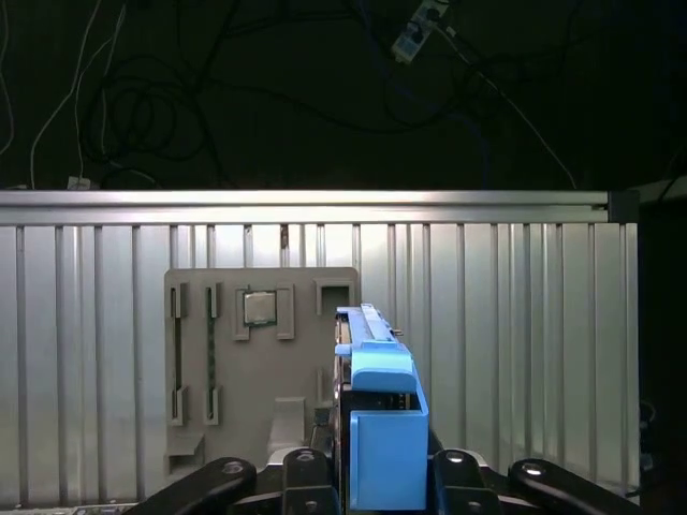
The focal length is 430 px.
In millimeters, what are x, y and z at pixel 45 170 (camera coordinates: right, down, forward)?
(-893, -280, 1258)

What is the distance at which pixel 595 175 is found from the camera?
4.530 ft

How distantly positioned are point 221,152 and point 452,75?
77.2 centimetres

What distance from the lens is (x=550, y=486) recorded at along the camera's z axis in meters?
0.101

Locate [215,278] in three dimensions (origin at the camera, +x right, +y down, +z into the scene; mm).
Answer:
(-138, 16, 455)

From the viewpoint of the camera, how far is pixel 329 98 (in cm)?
132.0

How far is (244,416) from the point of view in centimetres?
45.7

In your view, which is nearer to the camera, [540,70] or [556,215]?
[556,215]

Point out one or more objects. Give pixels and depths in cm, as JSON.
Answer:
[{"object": "chip", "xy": [259, 308], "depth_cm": 45.2}, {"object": "grey tray", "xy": [236, 376], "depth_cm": 45.7}, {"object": "disk", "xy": [378, 418], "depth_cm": 10.5}]

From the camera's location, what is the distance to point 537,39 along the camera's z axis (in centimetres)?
137.5

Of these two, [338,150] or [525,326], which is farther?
[338,150]

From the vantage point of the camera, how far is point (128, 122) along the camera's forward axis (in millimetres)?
1275

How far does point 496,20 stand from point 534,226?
117.5 cm

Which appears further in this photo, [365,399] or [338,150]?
[338,150]

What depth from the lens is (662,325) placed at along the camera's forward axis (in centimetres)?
128.4

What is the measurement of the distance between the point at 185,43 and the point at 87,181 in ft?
1.687

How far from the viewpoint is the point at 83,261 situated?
45.3cm

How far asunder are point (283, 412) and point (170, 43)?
127.0 centimetres
